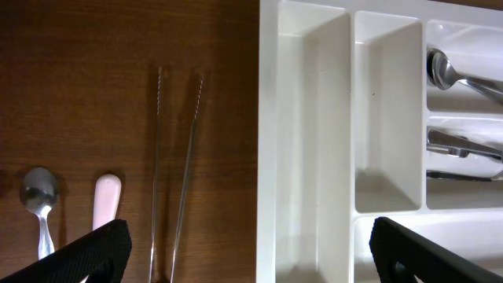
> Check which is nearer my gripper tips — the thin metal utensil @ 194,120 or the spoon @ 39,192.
The thin metal utensil.
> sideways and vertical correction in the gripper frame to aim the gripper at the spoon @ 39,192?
0.192 m left; 0.070 m down.
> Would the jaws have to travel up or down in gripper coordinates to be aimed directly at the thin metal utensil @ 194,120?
Down.
